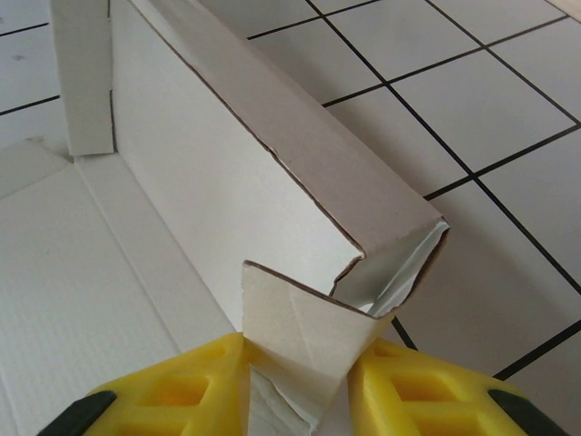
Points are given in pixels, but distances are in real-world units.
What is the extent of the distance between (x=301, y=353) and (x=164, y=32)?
0.129m

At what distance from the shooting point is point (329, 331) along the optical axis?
0.069m

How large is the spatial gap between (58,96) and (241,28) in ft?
0.518

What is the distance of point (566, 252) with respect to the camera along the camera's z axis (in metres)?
0.205

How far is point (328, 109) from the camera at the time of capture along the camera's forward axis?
262 millimetres

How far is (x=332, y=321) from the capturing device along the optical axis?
0.220 ft

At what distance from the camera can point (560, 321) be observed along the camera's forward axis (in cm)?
18.6

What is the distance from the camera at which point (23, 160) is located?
0.780ft

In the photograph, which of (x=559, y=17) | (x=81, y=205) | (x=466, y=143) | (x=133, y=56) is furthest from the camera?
(x=559, y=17)

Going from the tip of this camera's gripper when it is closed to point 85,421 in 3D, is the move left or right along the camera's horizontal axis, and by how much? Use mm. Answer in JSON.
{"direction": "left", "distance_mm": 34}

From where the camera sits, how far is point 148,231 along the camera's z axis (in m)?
0.212

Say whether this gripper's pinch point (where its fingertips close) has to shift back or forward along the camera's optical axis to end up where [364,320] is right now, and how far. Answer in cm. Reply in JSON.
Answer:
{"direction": "back", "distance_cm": 3.0}

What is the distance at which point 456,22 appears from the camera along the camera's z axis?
317mm

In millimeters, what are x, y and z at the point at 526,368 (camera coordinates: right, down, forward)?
(116, 72, 174)

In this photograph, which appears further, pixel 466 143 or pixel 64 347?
pixel 466 143

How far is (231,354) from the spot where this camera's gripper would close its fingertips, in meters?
0.022

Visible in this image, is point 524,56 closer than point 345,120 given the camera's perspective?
No

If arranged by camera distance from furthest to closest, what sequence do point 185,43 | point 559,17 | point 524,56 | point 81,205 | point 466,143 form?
point 559,17 > point 524,56 > point 466,143 > point 81,205 > point 185,43

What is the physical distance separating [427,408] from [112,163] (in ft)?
0.781

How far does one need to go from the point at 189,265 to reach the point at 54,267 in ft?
0.250

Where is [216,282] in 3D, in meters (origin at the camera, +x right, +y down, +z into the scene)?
(-0.037, 0.030, 0.181)

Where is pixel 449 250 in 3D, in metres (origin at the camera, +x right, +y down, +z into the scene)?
(0.092, 0.016, 0.206)

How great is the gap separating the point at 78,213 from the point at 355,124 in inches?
7.50

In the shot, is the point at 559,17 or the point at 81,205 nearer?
the point at 81,205

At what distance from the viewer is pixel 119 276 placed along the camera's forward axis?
198 millimetres

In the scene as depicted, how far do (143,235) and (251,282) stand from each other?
0.524 feet

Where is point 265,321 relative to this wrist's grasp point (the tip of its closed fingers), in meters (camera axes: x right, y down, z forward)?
(-0.007, -0.013, -0.017)
